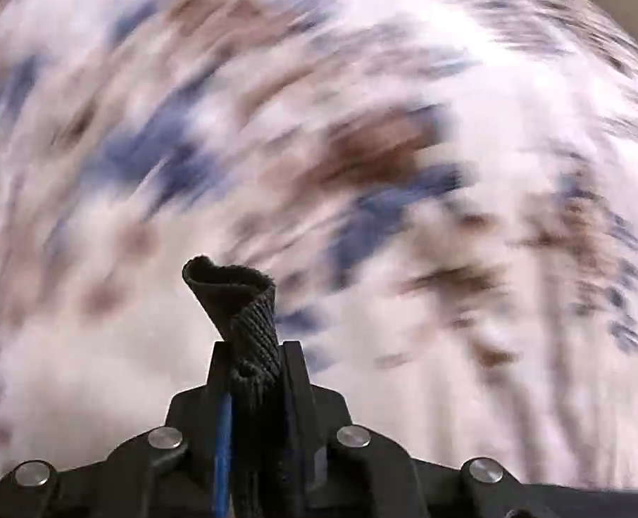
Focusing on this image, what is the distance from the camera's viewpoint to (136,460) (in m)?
0.067

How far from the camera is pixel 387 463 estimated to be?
72 millimetres

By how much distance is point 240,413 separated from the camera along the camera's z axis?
9.8 centimetres

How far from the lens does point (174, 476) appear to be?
7.0 cm

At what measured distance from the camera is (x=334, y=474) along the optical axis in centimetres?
7.3

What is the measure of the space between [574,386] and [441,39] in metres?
0.375

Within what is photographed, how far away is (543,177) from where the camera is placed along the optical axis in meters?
0.353

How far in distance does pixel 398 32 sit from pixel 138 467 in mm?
454

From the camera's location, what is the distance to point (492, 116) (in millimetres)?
371

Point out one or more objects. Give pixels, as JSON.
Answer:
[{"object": "black hem", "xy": [243, 319]}, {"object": "patterned bed", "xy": [461, 185]}]

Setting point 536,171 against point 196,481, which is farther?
point 536,171

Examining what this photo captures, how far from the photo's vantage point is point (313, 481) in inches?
2.75

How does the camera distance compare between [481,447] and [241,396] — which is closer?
[241,396]

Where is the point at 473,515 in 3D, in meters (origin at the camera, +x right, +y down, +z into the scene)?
(0.028, 0.044, 0.062)

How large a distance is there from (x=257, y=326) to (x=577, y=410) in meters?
0.265

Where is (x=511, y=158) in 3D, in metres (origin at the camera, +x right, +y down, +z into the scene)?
(0.173, -0.086, 0.348)

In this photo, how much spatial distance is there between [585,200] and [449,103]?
0.549 feet
